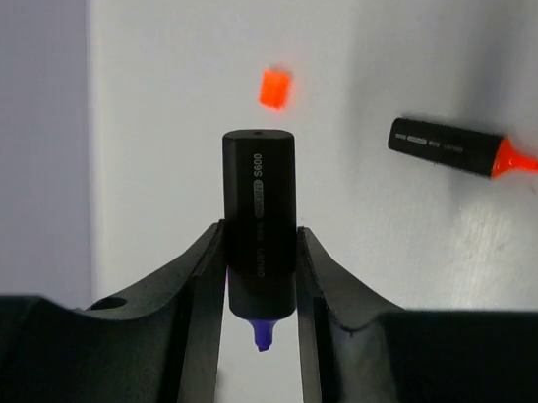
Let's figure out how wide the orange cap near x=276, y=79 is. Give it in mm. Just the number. 24
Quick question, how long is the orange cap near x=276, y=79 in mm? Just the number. 35
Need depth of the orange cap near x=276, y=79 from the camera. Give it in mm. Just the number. 331
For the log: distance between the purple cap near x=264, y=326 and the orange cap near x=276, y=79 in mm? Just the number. 239
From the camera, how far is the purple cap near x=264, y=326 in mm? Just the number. 141
